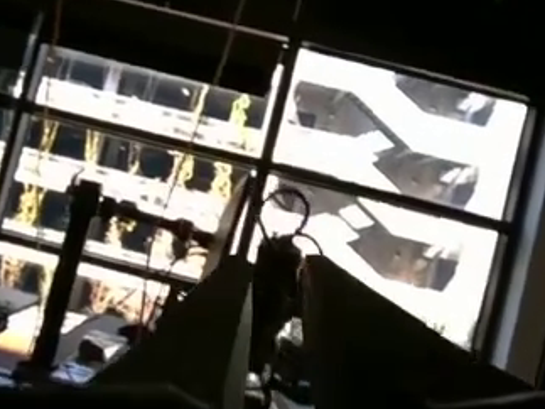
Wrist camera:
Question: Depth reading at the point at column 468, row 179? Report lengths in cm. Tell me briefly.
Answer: Around 364 cm.

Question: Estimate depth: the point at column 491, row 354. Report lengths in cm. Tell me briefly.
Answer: About 354 cm.

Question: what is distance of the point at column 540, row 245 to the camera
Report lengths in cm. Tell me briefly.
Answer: It's roughly 338 cm from the lens.

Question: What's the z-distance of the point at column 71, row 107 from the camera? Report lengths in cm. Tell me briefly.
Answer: Maybe 332 cm.

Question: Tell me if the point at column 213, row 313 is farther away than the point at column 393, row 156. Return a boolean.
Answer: false

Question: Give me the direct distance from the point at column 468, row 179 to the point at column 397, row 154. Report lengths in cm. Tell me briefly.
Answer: Roughly 48 cm in a straight line.

